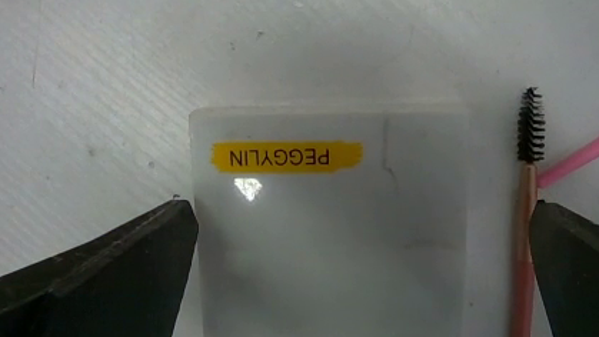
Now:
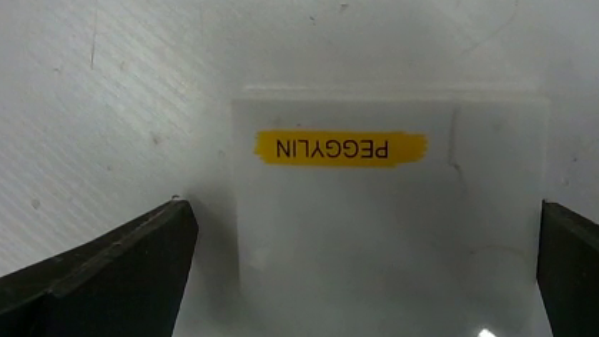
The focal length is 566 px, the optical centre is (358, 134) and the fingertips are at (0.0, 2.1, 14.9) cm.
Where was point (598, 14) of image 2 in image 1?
[482, 42]
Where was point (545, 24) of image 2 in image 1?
[437, 51]
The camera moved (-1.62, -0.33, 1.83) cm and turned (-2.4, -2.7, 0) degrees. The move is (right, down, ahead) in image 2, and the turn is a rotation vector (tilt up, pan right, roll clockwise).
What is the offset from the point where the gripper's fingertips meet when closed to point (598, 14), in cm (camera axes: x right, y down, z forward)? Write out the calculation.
Match in image 1: (482, 42)
Lens distortion: small
Without the rotation = (482, 42) rotated by (2.4, 2.7, 0) degrees = (511, 16)
Disparity in x = 511 − 598 = -87 px
Pixels from centre = 511 − 358 = 153 px
Depth = (focal length × move right − pixels from centre × move ahead) / disparity = (566 × (-1.62) − 153 × 1.83) / (-87) = (-916.92 − 279.99) / (-87) = -1196.91 / (-87) = 13.8 cm
Right of the camera = (x − centre x) × depth / focal length = (598 − 358) × 13.8 / 566 = 5.9 cm
Down from the camera = (y − centre y) × depth / focal length = (14 − 134) × 13.8 / 566 = -2.9 cm
From the fingertips = (right, down, depth) − fingertips = (5.9, -2.9, 13.8) − (0.0, 2.1, 14.9) = (5.9, -5.0, -1.1) cm
Between the fingers? no
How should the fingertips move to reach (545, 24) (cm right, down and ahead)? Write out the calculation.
Match in image 1: (437, 51)
Lens distortion: small
Without the rotation = (437, 51) rotated by (2.4, 2.7, 0) degrees = (465, 26)
Disparity in x = 465 − 545 = -80 px
Pixels from centre = 465 − 358 = 107 px
Depth = (focal length × move right − pixels from centre × move ahead) / disparity = (566 × (-1.62) − 107 × 1.83) / (-80) = (-916.92 − 195.81) / (-80) = -1112.73 / (-80) = 13.9 cm
Right of the camera = (x − centre x) × depth / focal length = (545 − 358) × 13.9 / 566 = 4.6 cm
Down from the camera = (y − centre y) × depth / focal length = (24 − 134) × 13.9 / 566 = -2.7 cm
From the fingertips = (right, down, depth) − fingertips = (4.6, -2.7, 13.9) − (0.0, 2.1, 14.9) = (4.6, -4.8, -1.0) cm
Between the fingers? no
